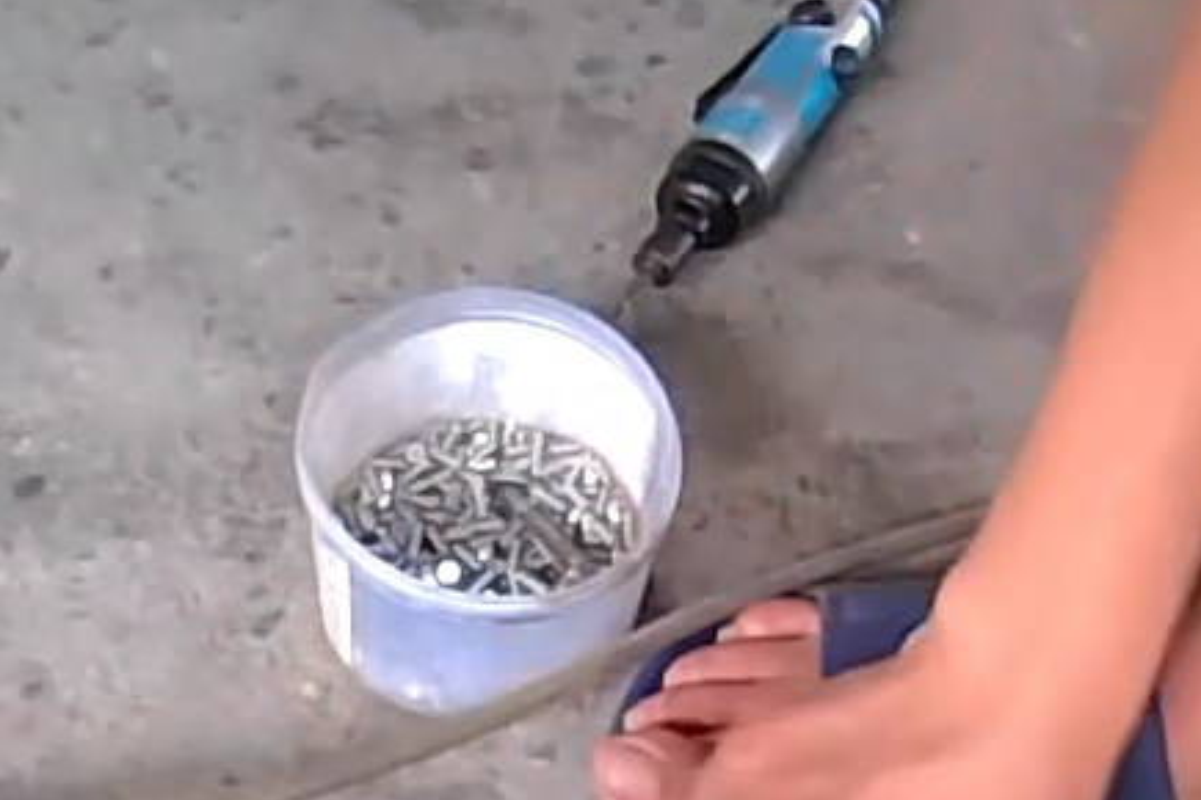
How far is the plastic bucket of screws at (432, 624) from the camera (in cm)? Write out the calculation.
Edge pixels: (469, 286), (469, 708)
Real size ≈ 13.7 cm
Size in the image = 708 - 286 = 422 px
Focal length ≈ 1620 px
Distance = focal length · real size / size in the image = 1620 · 13.7 / 422 = 52.6 cm
